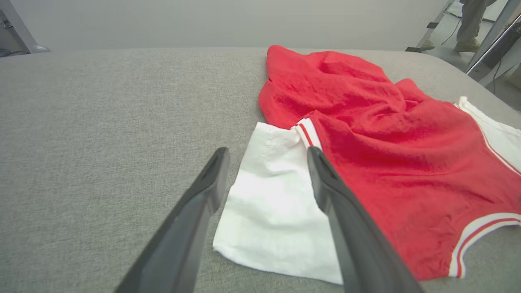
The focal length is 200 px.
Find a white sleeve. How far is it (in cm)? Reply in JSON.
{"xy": [269, 195], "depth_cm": 17.3}
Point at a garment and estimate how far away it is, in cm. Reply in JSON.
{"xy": [386, 134], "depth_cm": 22.0}
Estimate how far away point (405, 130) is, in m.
0.225
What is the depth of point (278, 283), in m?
0.143
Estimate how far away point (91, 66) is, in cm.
26.6
